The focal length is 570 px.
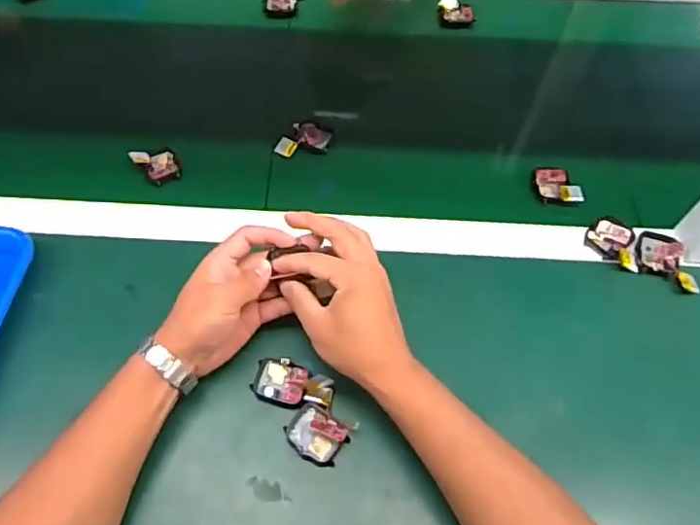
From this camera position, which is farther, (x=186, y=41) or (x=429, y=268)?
(x=186, y=41)

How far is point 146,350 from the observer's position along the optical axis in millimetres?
437

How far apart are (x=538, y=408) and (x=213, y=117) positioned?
1.924ft

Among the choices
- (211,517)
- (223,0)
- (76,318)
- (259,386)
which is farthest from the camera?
(223,0)

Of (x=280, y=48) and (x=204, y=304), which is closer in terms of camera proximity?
(x=204, y=304)

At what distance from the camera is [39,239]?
51.7 cm

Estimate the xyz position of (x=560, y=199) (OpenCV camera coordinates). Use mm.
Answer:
(214, -64, 599)

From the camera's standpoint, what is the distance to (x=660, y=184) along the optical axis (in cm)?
65.5

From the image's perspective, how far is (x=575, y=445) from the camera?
0.487 metres

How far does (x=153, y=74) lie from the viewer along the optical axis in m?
0.760

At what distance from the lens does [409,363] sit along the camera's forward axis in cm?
42.6

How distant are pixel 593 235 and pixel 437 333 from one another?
0.188 m

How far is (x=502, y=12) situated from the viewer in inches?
30.31

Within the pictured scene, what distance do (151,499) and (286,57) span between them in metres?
0.621

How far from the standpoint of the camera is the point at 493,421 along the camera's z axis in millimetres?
494

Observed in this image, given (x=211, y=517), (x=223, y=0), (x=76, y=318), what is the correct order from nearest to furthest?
1. (x=211, y=517)
2. (x=76, y=318)
3. (x=223, y=0)

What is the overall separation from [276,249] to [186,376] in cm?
12.3

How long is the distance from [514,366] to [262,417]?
0.223 m

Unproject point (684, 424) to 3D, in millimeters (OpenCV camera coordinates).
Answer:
(272, 132, 486)

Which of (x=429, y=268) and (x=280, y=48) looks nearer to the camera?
(x=429, y=268)

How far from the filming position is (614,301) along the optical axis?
537 mm

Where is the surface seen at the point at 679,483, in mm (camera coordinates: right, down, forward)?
(259, 175, 472)

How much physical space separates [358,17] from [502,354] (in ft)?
1.686
